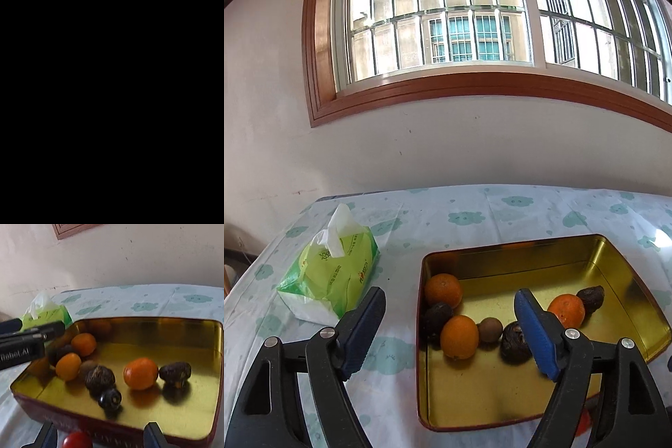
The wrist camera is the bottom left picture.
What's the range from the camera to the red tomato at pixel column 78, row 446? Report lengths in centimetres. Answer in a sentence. Measured from the camera, the red tomato at pixel column 78, row 446 is 16.4 centimetres away.
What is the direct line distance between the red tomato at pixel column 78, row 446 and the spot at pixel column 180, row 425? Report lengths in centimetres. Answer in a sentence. The Euclidean distance from the red tomato at pixel column 78, row 446 to the spot at pixel column 180, row 425 measures 10.3 centimetres.
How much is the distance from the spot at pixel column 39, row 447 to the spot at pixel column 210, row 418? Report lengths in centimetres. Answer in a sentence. The distance from the spot at pixel column 39, row 447 to the spot at pixel column 210, row 418 is 16.8 centimetres.
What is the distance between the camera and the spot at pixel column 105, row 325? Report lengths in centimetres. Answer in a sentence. The camera is separated from the spot at pixel column 105, row 325 by 33.0 centimetres.
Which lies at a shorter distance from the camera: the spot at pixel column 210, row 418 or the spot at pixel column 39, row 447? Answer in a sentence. Between the spot at pixel column 210, row 418 and the spot at pixel column 39, row 447, the one more in the foreground is the spot at pixel column 39, row 447.
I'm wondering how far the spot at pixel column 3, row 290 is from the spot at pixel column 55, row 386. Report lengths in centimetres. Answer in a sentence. Going straight from the spot at pixel column 55, row 386 to the spot at pixel column 3, row 290 covers 158.0 centimetres.
